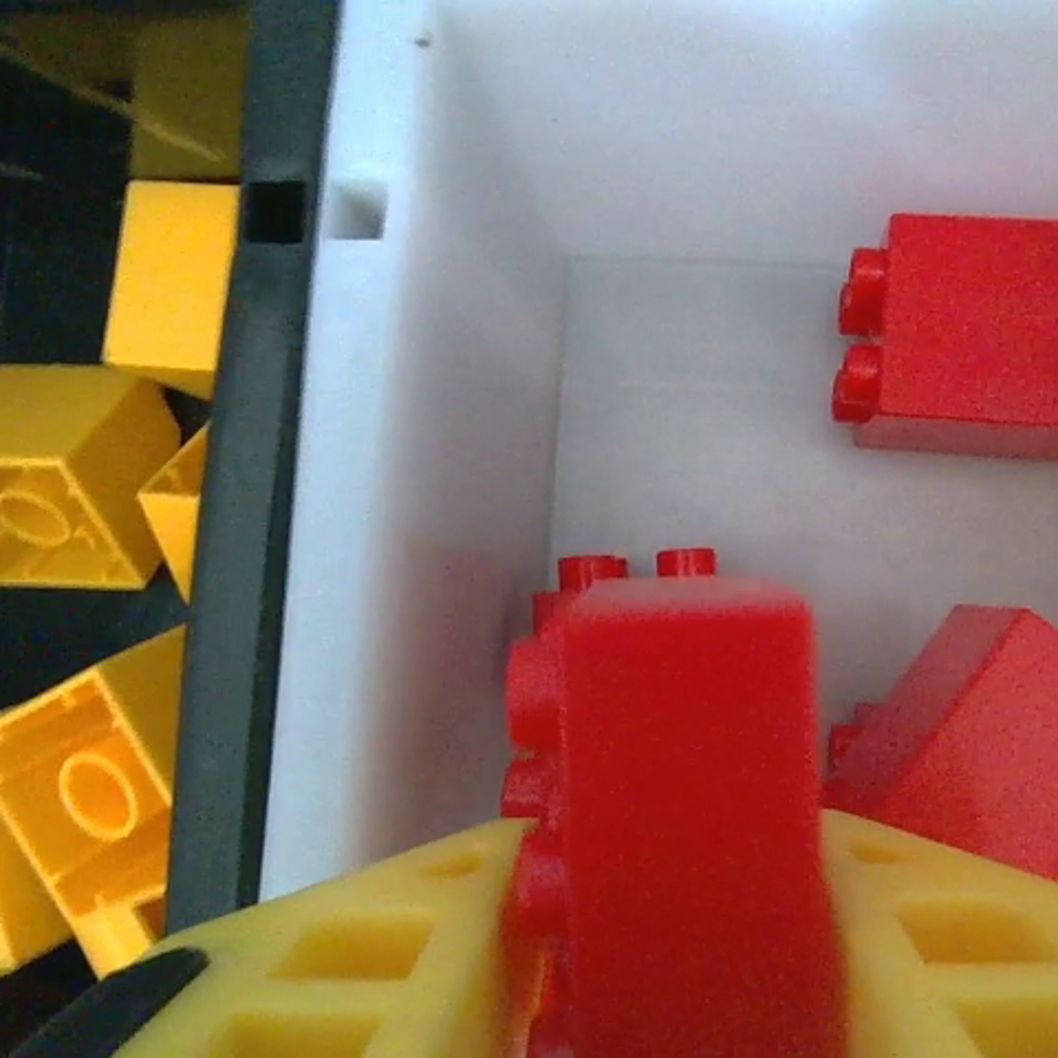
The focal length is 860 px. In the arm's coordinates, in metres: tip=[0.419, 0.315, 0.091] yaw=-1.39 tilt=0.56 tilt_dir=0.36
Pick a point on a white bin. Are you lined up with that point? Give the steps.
White bin: at (457, 221)
Going straight down, the gripper lands at: (667, 855)
Error right in the picture ≈ -0.023 m
Error up in the picture ≈ 0.073 m
Picture right, in the arm's axes = (cos(yaw), sin(yaw)) = (cos(-1.39), sin(-1.39)) = (0.180, -0.984)
Picture up, in the arm's axes = (-sin(yaw), cos(yaw)) = (0.984, 0.180)
Move = error right · picture right + error up · picture up = -0.023 · (0.180, -0.984) + 0.073 · (0.984, 0.180) = (0.068, 0.036) m
Goal = tip + move = (0.419, 0.315) + (0.068, 0.036) = (0.487, 0.351) m
Distance to move = √(0.068² + 0.036²) = 0.077 m
Lined up (within 0.02 m)? 0.077 ≥ 0.02, so no
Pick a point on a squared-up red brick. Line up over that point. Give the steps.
Squared-up red brick: at (1003, 331)
Going straight down, the gripper lands at: (667, 855)
Error right in the picture ≈ 0.048 m
Error up in the picture ≈ 0.067 m
Picture right, in the arm's axes = (cos(yaw), sin(yaw)) = (cos(-1.39), sin(-1.39)) = (0.180, -0.984)
Picture up, in the arm's axes = (-sin(yaw), cos(yaw)) = (0.984, 0.180)
Move = error right · picture right + error up · picture up = 0.048 · (0.180, -0.984) + 0.067 · (0.984, 0.180) = (0.075, -0.035) m
Goal = tip + move = (0.419, 0.315) + (0.075, -0.035) = (0.494, 0.280) m
Distance to move = √(0.075² + (-0.035)²) = 0.083 m
Lined up before the move (within 0.02 m)? 0.083 ≥ 0.02, so no
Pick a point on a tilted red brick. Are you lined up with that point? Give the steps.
Tilted red brick: at (1041, 750)
Going straight down, the gripper lands at: (667, 855)
Error right in the picture ≈ 0.042 m
Error up in the picture ≈ 0.010 m
Picture right, in the arm's axes = (cos(yaw), sin(yaw)) = (cos(-1.39), sin(-1.39)) = (0.180, -0.984)
Picture up, in the arm's axes = (-sin(yaw), cos(yaw)) = (0.984, 0.180)
Move = error right · picture right + error up · picture up = 0.042 · (0.180, -0.984) + 0.010 · (0.984, 0.180) = (0.017, -0.040) m
Goal = tip + move = (0.419, 0.315) + (0.017, -0.040) = (0.436, 0.275) m
Distance to move = √(0.017² + (-0.040)²) = 0.043 m
Lined up (within 0.02 m)? 0.043 ≥ 0.02, so no
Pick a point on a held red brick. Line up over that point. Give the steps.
Held red brick: at (677, 750)
Going straight down, the gripper lands at: (667, 855)
Error right in the picture ≈ 0.005 m
Error up in the picture ≈ 0.016 m
Picture right, in the arm's axes = (cos(yaw), sin(yaw)) = (cos(-1.39), sin(-1.39)) = (0.180, -0.984)
Picture up, in the arm's axes = (-sin(yaw), cos(yaw)) = (0.984, 0.180)
Move = error right · picture right + error up · picture up = 0.005 · (0.180, -0.984) + 0.016 · (0.984, 0.180) = (0.017, -0.002) m
Goal = tip + move = (0.419, 0.315) + (0.017, -0.002) = (0.436, 0.313) m
Distance to move = √(0.017² + (-0.002)²) = 0.017 m
Lined up before the move (within 0.02 m)? 0.017 < 0.02, so yes
